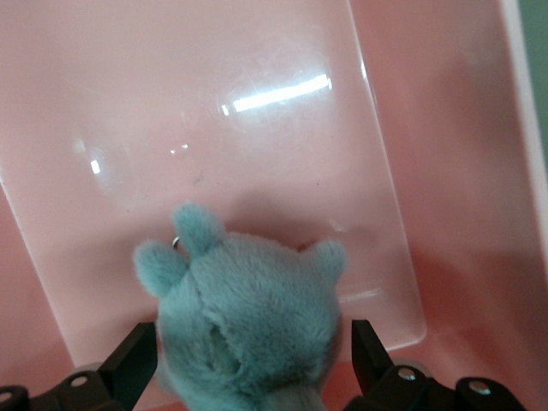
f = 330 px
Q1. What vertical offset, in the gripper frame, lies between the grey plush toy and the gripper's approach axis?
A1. About 2.2 centimeters up.

